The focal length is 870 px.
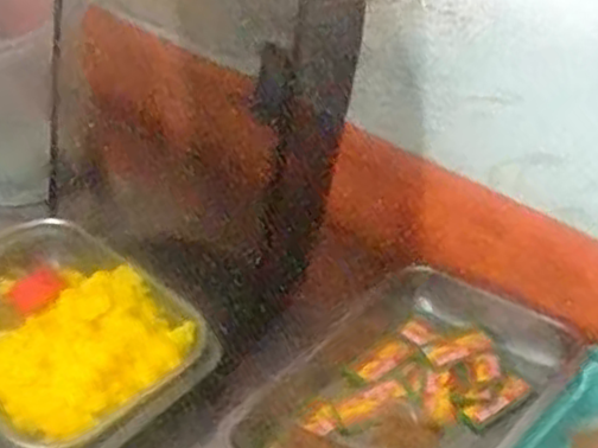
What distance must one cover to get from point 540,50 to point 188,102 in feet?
1.585

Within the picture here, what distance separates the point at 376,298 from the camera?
887mm

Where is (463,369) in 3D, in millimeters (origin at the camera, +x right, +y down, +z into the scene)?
(147, 131, 804)

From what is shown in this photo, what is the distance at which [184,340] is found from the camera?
32.72 inches

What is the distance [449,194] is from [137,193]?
16.20 inches

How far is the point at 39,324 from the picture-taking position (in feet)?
2.667

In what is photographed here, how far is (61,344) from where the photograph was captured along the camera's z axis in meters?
0.786

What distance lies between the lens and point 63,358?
2.559ft

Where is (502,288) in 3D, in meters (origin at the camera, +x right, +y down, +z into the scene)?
(0.188, 0.060, 0.833)

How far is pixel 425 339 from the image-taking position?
0.852m

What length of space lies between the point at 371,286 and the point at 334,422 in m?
0.159

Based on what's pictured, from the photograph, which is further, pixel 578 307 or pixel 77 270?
pixel 77 270

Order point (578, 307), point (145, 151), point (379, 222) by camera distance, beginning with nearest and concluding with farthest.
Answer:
1. point (578, 307)
2. point (379, 222)
3. point (145, 151)

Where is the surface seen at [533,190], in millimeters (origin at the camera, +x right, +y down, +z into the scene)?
(201, -29, 772)

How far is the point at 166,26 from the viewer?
3.417ft

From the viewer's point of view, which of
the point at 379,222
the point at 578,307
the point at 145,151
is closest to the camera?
the point at 578,307

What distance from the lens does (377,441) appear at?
0.785 m

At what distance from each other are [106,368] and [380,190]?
31.6cm

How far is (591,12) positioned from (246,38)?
430mm

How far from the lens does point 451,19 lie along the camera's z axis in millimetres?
721

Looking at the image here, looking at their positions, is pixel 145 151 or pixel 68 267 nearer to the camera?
pixel 68 267

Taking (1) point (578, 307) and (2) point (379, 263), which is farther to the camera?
(2) point (379, 263)

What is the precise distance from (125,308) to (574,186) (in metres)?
0.420
